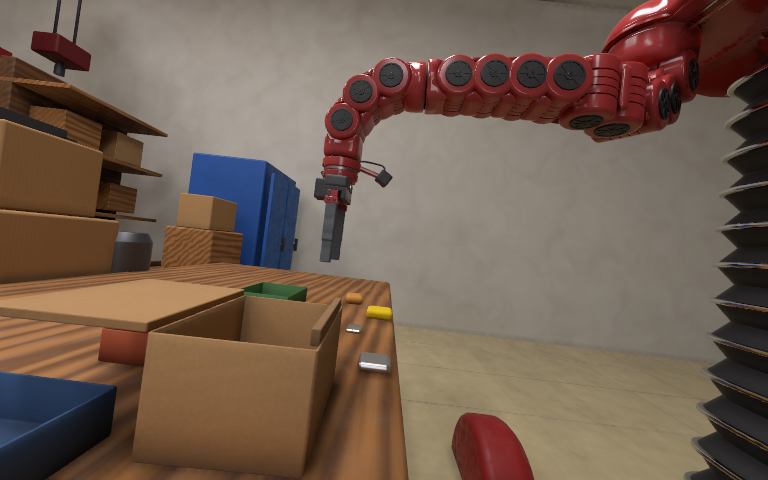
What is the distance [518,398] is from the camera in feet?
6.908

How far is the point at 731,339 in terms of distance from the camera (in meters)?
0.507

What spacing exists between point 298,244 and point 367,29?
9.655 ft

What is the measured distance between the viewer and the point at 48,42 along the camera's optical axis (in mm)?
2859

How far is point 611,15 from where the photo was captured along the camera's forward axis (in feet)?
12.344

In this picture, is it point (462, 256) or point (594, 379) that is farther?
point (462, 256)

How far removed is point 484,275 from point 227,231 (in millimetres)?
2936

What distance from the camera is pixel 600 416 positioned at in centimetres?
198.5

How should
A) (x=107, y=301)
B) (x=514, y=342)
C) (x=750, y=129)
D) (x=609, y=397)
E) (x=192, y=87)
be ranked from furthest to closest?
(x=192, y=87)
(x=514, y=342)
(x=609, y=397)
(x=750, y=129)
(x=107, y=301)

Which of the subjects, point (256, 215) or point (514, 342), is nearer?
point (256, 215)

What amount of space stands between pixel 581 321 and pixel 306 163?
13.301 ft

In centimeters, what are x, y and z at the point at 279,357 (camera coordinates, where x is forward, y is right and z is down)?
(27.1, -9.8, 11.0)

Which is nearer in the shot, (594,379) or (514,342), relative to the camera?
(594,379)

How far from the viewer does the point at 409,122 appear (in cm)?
375.2

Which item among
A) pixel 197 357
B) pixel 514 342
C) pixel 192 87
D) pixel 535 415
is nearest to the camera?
pixel 197 357

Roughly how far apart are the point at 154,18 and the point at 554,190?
5.681 meters

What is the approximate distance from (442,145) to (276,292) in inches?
128.70

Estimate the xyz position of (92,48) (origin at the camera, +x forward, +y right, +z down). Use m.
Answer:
(3.805, -3.828, -2.515)

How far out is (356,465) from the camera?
0.295 meters

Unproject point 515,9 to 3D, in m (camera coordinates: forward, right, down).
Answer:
(3.774, 1.713, -3.002)

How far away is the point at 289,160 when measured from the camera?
147.76 inches

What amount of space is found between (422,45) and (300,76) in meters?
1.640

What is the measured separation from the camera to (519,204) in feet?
12.199
